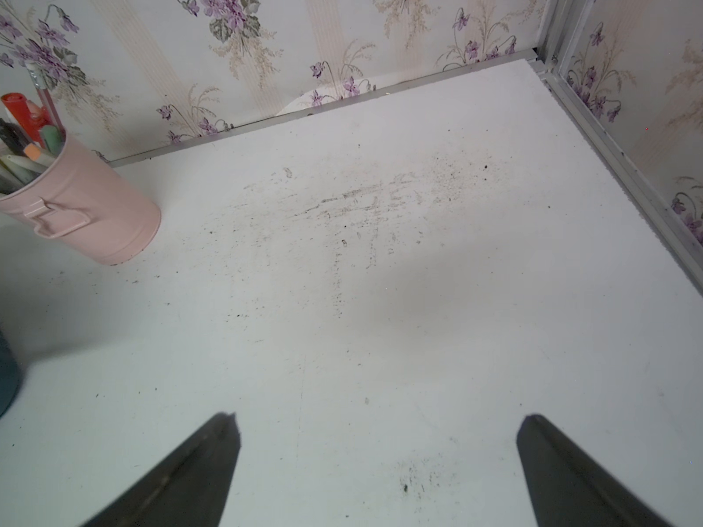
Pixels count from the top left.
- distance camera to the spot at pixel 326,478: 234 mm
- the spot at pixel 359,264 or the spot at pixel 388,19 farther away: The spot at pixel 388,19
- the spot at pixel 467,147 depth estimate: 355 mm
